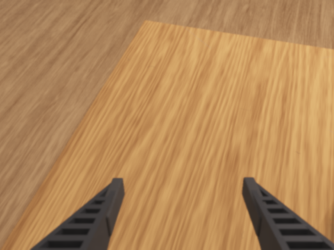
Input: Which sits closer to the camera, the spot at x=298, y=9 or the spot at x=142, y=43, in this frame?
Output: spot at x=142, y=43
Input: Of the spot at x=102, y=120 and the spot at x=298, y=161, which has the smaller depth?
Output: spot at x=298, y=161
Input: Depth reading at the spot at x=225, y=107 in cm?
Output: 24.8
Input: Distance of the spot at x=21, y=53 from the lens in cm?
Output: 149.5
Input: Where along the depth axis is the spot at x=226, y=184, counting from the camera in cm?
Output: 20.6
